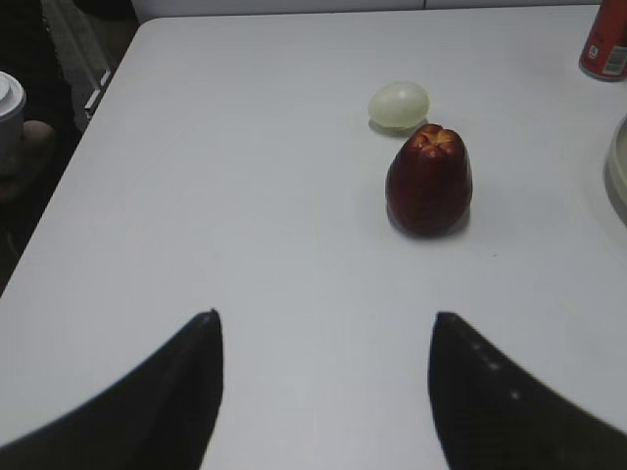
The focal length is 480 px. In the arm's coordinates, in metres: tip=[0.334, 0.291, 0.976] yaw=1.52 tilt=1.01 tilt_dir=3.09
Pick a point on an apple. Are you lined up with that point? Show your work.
Apple: pixel (430, 179)
Where the gripper would land if it went straight down: below the image
Offset right in the image ≈ 0.087 m
Offset up in the image ≈ 0.208 m
Image right, in the arm's axes = (cos(yaw), sin(yaw)) = (cos(1.52), sin(1.52)) = (0.051, 0.999)
Image up, in the arm's axes = (-sin(yaw), cos(yaw)) = (-0.999, 0.051)
Move = offset right × image right + offset up × image up = 0.087 × (0.051, 0.999) + 0.208 × (-0.999, 0.051) = (-0.203, 0.098) m
New position = tip + move = (0.334, 0.291) + (-0.203, 0.098) = (0.131, 0.389) m
Distance to move = √((-0.203)² + 0.098²) = 0.225 m
Lined up (within 0.02 m)? 0.225 ≥ 0.02, so no
